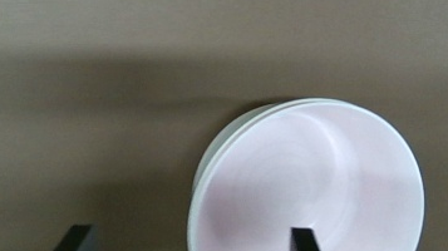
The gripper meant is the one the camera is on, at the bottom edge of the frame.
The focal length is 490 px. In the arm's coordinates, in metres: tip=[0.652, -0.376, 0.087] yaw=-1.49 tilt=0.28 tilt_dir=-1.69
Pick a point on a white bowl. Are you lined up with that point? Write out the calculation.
White bowl: pixel (207, 163)
Where the gripper would land: (153, 157)
Error right in the picture ≈ 0.022 m
Error up in the picture ≈ 0.005 m
Picture right, in the arm's axes = (cos(yaw), sin(yaw)) = (cos(-1.49), sin(-1.49)) = (0.081, -0.997)
Picture up, in the arm's axes = (-sin(yaw), cos(yaw)) = (0.997, 0.081)
Move = error right · picture right + error up · picture up = 0.022 · (0.081, -0.997) + 0.005 · (0.997, 0.081) = (0.007, -0.022) m
Goal = tip + move = (0.652, -0.376) + (0.007, -0.022) = (0.659, -0.398) m
Distance to move = √(0.007² + (-0.022)²) = 0.023 m
Lined up (within 0.02 m)? 0.023 ≥ 0.02, so no
